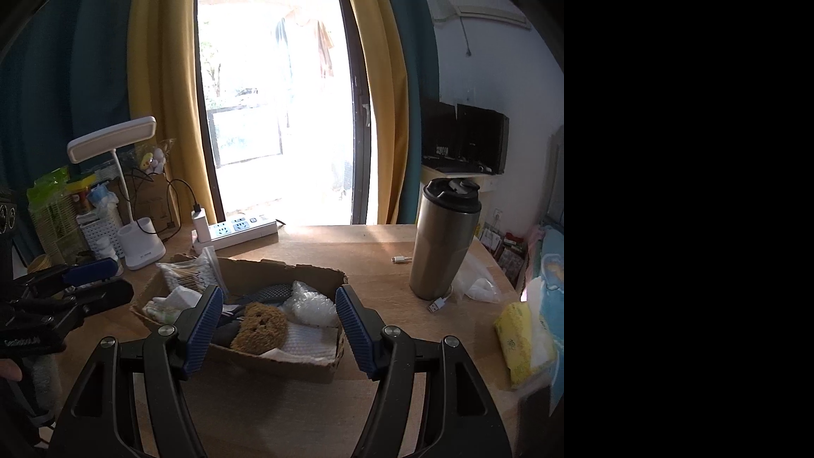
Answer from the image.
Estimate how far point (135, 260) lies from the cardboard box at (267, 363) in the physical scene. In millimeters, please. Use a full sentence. From the cardboard box at (267, 363) to point (135, 260) it is 399 mm.
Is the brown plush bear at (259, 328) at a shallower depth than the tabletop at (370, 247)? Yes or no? yes
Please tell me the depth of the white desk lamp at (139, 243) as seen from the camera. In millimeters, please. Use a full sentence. Judging by eye, the white desk lamp at (139, 243) is 426 mm from the camera.
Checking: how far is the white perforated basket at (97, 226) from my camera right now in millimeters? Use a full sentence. The white perforated basket at (97, 226) appears at a camera distance of 377 mm.
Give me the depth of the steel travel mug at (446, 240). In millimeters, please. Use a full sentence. Looking through the camera, the steel travel mug at (446, 240) is about 197 mm away.
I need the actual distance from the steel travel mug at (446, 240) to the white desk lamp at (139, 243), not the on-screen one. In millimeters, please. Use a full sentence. A straight line from the steel travel mug at (446, 240) to the white desk lamp at (139, 243) would be 563 mm long.
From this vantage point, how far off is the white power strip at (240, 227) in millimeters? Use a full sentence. The camera sees the white power strip at (240, 227) at a depth of 468 mm.
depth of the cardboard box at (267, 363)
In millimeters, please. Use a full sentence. The cardboard box at (267, 363) appears at a camera distance of 171 mm.
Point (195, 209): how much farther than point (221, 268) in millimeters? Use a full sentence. Relative to the camera, point (195, 209) is deeper than point (221, 268) by 120 mm.
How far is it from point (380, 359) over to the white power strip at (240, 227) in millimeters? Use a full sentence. The real-world distance between point (380, 359) and the white power strip at (240, 227) is approximately 424 mm.
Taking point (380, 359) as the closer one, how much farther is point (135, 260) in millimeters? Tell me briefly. The extra depth of point (135, 260) over point (380, 359) is 348 mm.
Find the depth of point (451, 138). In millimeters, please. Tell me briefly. The camera depth at point (451, 138) is 1077 mm.
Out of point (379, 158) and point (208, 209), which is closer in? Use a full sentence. Of point (208, 209) and point (379, 158), the one nearer the lens is point (208, 209).
